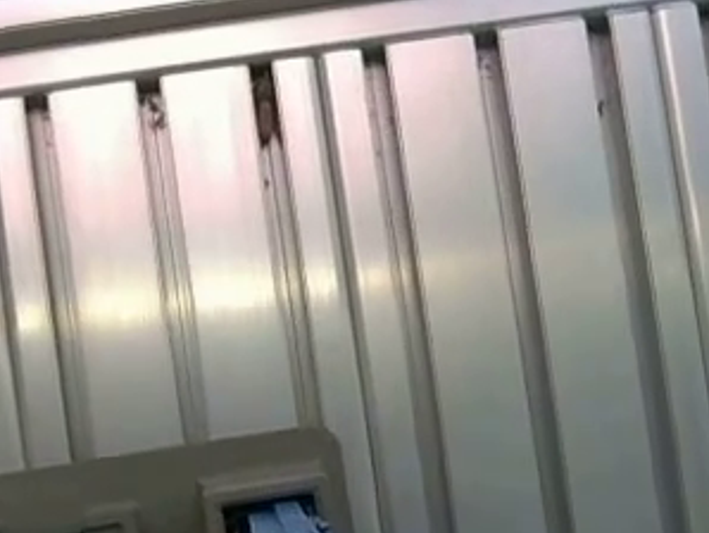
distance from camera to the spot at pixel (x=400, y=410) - 33.0 cm.
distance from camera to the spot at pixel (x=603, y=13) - 36.2 cm.
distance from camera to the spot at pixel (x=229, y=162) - 33.6 cm.
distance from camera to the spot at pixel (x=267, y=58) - 34.4 cm.
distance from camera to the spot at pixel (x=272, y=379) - 32.5 cm.
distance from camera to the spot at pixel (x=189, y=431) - 32.0 cm.
